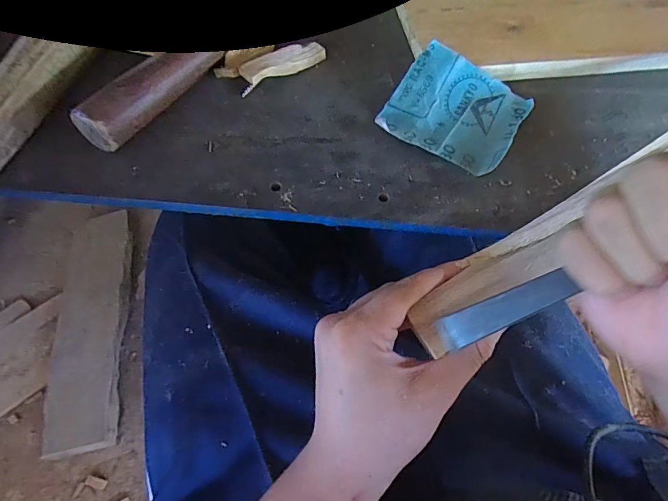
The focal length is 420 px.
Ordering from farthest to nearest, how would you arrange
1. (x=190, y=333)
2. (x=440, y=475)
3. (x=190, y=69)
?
(x=190, y=333)
(x=190, y=69)
(x=440, y=475)

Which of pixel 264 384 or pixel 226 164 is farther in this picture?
pixel 264 384

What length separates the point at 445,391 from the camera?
0.23 meters

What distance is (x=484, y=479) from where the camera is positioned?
269mm

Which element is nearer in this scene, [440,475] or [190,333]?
[440,475]

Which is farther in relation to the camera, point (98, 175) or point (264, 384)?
point (264, 384)

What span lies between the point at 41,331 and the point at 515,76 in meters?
1.02

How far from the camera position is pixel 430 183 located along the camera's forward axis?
279 mm

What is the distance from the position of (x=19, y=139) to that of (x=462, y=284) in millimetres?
287

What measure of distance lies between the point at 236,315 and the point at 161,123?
175 mm

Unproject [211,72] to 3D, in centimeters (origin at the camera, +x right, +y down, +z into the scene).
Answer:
(-9.0, -13.1, 32.1)

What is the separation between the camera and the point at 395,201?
0.27m

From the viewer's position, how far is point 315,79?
328 millimetres

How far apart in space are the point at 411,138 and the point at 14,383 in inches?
38.56

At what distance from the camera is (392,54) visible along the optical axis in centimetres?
33.5

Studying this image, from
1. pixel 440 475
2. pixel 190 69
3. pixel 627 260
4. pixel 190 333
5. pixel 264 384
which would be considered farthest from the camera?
pixel 190 333

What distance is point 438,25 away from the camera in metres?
0.34

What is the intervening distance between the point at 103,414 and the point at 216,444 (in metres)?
0.63

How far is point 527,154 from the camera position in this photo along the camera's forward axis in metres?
0.29

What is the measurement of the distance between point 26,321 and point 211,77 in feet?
2.81

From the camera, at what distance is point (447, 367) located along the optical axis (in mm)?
228

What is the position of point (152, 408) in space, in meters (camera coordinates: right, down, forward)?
(-0.156, 0.137, 0.382)

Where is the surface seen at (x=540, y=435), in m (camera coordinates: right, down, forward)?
(0.146, 0.131, 0.290)
